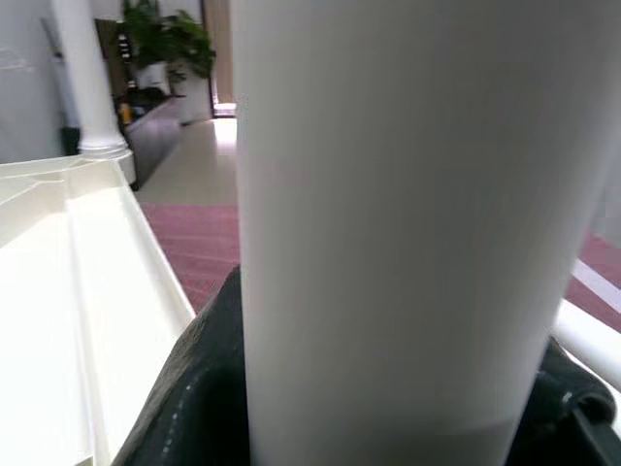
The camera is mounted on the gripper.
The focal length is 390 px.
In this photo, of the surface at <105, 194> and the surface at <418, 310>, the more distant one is the surface at <105, 194>.
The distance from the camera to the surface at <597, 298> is 0.23 m.
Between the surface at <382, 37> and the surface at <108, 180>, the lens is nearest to the surface at <382, 37>.
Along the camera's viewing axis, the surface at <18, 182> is 0.38 m out.
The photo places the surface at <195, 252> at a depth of 0.32 m.
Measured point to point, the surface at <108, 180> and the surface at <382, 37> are 0.43 m apart.
